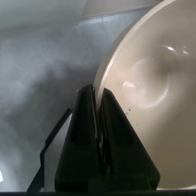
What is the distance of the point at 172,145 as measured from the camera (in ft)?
0.540

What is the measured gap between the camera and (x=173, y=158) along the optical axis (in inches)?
6.20

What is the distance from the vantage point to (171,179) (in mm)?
143

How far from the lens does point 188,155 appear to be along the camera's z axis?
0.156 metres

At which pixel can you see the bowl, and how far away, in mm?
(180, 98), 176 mm
